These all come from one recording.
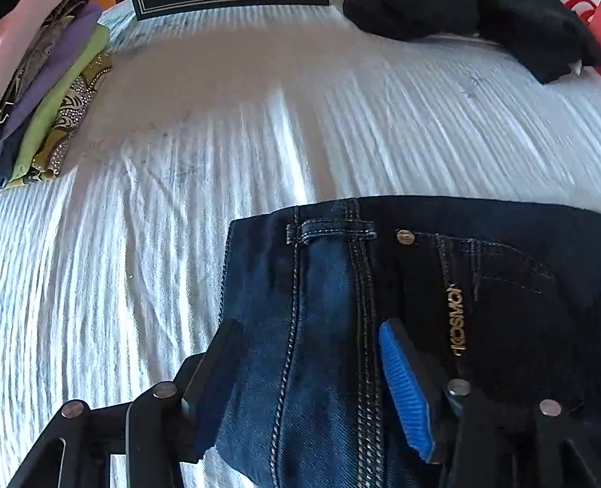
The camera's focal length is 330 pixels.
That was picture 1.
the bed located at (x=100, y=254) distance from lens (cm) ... 19
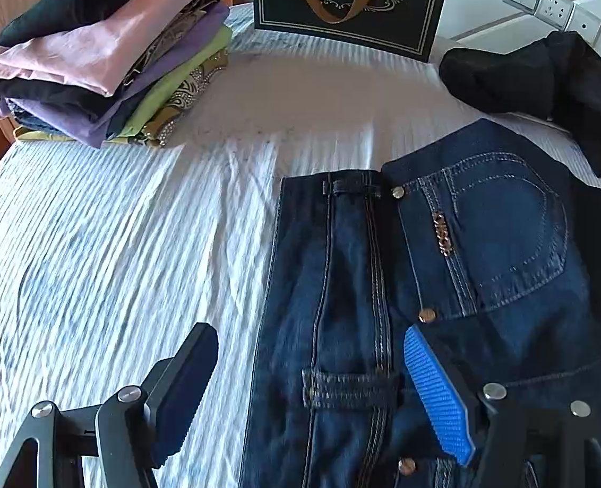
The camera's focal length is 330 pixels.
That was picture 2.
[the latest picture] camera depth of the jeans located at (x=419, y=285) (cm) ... 21
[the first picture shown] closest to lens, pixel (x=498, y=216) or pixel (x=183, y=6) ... pixel (x=498, y=216)
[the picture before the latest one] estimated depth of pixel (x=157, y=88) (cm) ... 26
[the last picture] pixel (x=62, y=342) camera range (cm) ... 20
